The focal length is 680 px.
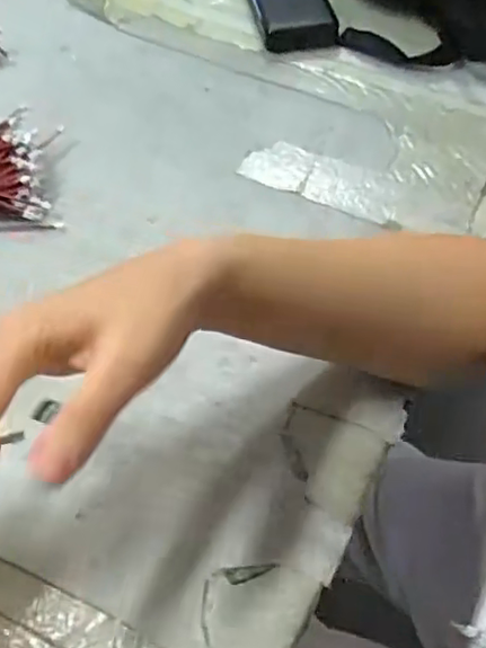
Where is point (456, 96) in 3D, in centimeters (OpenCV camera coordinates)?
(19.4, -20.8, 61.3)

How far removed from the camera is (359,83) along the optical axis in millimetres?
630

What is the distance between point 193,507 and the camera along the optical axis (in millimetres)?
407

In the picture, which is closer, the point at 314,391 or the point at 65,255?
the point at 314,391

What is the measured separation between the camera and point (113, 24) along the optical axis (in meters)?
0.69

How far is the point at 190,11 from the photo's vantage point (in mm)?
702

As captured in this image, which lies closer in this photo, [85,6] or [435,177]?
[435,177]

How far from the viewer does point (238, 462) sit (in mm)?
421

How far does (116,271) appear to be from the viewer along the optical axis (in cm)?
31.5

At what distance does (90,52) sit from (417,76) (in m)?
0.31

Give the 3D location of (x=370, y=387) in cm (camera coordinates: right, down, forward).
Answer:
(8.2, 4.0, 44.3)

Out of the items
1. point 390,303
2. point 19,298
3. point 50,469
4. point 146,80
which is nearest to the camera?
point 50,469

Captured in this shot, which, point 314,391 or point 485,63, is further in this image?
point 485,63

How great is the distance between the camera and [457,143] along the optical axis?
0.57m

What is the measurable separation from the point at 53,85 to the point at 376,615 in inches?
22.70

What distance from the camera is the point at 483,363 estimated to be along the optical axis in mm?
419

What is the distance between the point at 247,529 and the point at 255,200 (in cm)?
26.6

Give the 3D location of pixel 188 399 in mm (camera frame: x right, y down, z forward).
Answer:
(-34, 48, 440)

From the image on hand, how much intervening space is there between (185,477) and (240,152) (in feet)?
0.95

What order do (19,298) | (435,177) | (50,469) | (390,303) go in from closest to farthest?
(50,469) < (390,303) < (19,298) < (435,177)

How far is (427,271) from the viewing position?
40.7 centimetres

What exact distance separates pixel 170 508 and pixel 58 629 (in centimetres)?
8.5

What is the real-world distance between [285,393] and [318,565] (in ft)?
0.35
